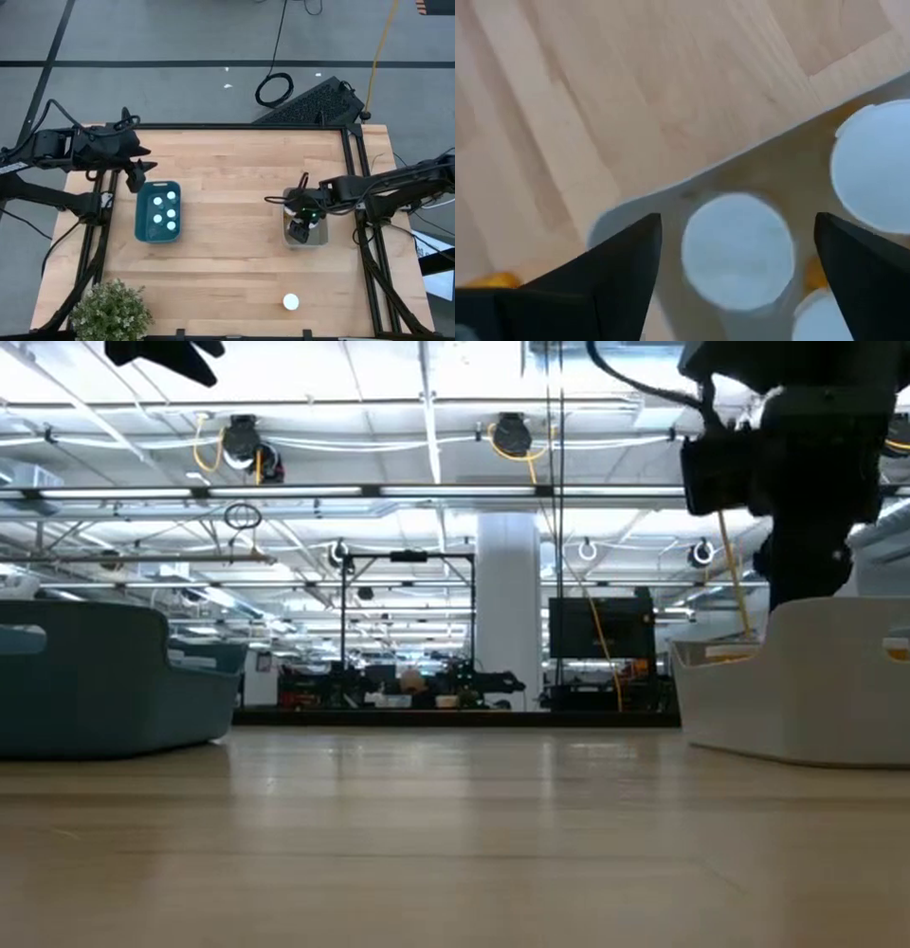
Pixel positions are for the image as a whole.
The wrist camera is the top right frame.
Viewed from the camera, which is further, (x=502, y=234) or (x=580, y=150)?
(x=502, y=234)

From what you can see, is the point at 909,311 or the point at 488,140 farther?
the point at 488,140

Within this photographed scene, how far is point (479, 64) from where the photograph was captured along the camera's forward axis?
25.6cm

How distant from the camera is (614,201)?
21.7 centimetres

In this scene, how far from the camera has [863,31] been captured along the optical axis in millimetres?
153

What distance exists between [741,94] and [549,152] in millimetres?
148

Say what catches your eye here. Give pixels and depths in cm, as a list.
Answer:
- larger white cap (908,166): 9.3 cm

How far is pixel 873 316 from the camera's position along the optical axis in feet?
0.231

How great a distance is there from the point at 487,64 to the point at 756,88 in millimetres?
214

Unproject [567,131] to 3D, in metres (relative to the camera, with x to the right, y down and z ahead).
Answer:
(-0.083, -0.028, 0.229)

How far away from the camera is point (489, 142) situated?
25.8 centimetres

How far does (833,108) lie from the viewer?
161 millimetres

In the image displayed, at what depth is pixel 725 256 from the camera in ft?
0.393

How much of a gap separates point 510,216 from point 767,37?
233 mm

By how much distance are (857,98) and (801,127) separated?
0.033 metres

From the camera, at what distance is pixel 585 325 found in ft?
0.186

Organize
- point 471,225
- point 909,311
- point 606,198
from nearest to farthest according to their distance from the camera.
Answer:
point 909,311, point 606,198, point 471,225

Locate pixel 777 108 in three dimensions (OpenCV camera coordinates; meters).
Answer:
(0.054, -0.036, 0.173)
